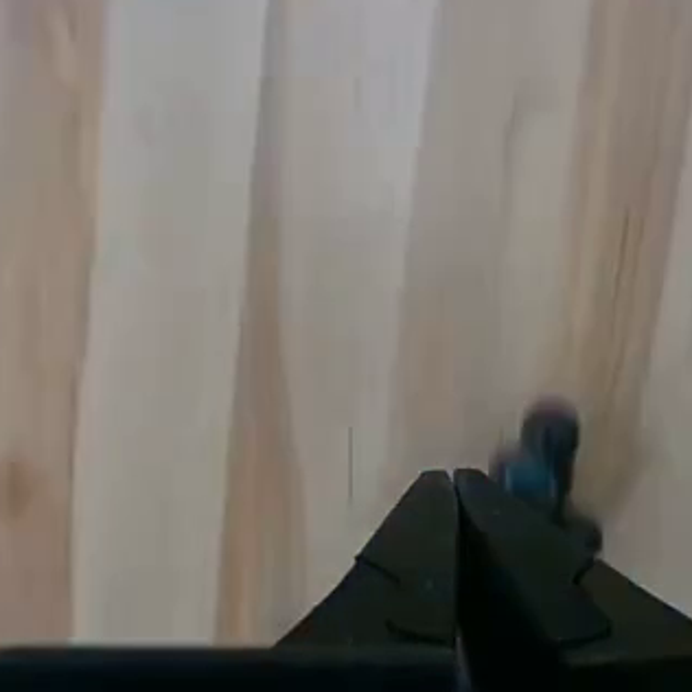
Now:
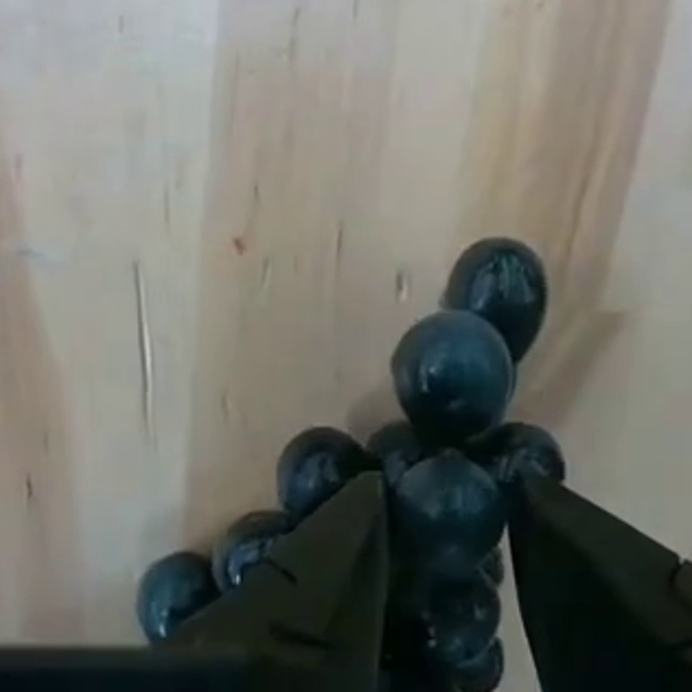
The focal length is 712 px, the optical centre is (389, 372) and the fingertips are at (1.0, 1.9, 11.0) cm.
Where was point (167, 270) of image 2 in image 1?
[367, 422]
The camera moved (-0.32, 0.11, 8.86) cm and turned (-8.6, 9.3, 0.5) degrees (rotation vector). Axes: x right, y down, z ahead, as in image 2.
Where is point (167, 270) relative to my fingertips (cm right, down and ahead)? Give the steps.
Match in image 1: (367, 422)
Lens distortion: small
Without the rotation = (367, 422) rotated by (8.6, -9.3, -0.5) degrees = (249, 315)
Shift in x = 249 - 167 = 82 px
Pixels from centre = 249 - 389 = -140 px
Depth = (focal length · move right - pixels from centre · move ahead) / shift = (712 · (-0.32) - (-140) · 8.86) / 82 = (-227.84 - (-1240.4)) / 82 = 1012.56 / 82 = 12.3 cm
Right of the camera = (x - centre x) · depth / focal length = (167 - 389) · 12.3 / 712 = -3.8 cm
Down from the camera = (y - centre y) · depth / focal length = (270 - 372) · 12.3 / 712 = -1.8 cm
Offset = (right, down, depth) - fingertips = (-3.8, -1.8, 12.3) - (1.0, 1.9, 11.0) = (-4.8, -3.7, 1.3) cm
Is that point where the fingertips would close? no
